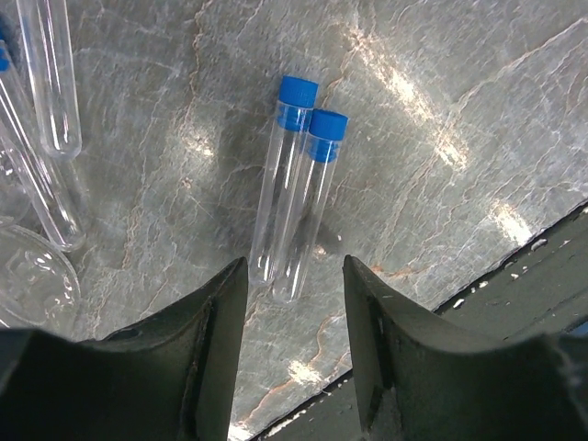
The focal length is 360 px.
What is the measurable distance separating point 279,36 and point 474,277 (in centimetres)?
13.4

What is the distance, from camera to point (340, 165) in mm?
142

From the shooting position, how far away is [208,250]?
0.508ft

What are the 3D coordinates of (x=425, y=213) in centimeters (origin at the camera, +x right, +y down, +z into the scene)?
(5.4, -0.4, 15.3)

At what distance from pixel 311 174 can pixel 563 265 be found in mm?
127

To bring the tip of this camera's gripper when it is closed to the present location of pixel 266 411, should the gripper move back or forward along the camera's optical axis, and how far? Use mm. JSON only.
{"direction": "forward", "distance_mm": 48}

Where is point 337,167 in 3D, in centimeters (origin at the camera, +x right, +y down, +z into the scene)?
(1.5, -2.1, 14.2)

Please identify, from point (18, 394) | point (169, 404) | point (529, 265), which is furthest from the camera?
point (529, 265)

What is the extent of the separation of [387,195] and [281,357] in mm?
98

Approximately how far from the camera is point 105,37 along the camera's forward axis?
12.0 centimetres

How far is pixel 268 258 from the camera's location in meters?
0.158

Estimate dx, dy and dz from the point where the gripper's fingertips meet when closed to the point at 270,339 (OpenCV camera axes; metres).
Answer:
(-0.012, 0.039, 0.028)

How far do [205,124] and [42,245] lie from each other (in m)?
0.088

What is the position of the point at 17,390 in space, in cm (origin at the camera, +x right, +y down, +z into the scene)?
(-2.6, 1.6, 3.4)

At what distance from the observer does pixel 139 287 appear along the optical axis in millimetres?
161

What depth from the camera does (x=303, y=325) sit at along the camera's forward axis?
174 millimetres

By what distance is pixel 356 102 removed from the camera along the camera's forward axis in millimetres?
133

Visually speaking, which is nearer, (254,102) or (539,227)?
(254,102)

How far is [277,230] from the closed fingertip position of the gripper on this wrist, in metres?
0.017

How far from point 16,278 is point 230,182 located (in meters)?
0.105

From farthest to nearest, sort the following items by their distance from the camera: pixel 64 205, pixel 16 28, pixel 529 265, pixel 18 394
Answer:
pixel 529 265 > pixel 64 205 > pixel 16 28 > pixel 18 394

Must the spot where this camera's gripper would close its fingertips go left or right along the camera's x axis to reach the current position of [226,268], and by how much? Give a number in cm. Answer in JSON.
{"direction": "left", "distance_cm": 2.5}

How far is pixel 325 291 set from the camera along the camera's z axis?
0.167 m

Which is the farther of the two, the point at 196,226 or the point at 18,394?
the point at 196,226

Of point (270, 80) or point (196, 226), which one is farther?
point (196, 226)

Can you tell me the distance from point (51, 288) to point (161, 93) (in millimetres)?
101

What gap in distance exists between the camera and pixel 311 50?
12.5cm
